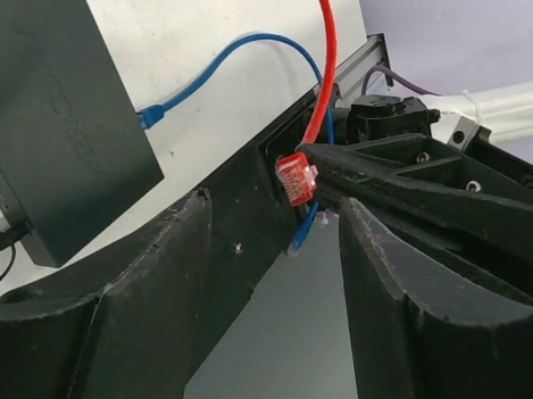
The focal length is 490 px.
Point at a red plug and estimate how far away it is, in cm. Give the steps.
Pixel: (297, 173)
Edge pixels: (289, 156), (309, 199)
Apparent span = √((309 - 289)² + (199 - 156)²) = 47 px
Physical span ≈ 1.8 cm
Depth = focal length × physical span / apparent span = 490 × 1.8 / 47 = 18.8 cm
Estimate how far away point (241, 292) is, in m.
0.47
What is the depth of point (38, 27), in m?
0.28
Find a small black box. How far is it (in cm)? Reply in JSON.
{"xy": [16, 71], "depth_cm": 26.6}
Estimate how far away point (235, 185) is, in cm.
47.2
